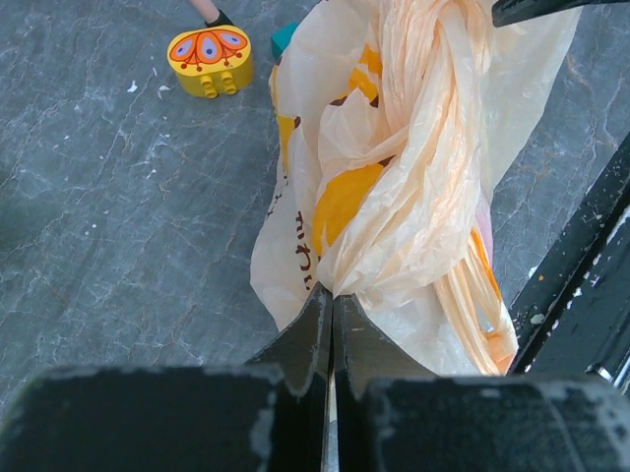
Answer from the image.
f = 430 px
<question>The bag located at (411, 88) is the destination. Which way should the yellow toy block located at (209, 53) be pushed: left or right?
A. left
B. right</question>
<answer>B</answer>
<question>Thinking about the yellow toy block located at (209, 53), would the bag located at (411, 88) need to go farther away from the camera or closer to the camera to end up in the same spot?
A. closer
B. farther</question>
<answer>B</answer>
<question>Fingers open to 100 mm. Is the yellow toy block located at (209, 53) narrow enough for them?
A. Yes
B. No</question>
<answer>A</answer>
